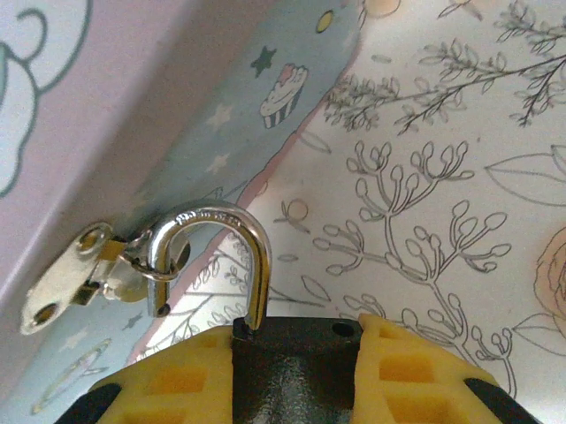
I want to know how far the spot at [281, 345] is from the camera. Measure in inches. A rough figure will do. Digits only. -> 3
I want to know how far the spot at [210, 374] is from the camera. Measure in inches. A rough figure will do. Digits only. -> 3
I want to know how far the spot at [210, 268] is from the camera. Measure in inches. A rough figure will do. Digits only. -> 5
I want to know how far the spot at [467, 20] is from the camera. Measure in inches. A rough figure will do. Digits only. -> 4
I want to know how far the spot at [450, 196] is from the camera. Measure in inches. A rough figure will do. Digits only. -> 4
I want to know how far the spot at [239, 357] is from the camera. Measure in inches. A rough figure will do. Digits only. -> 3
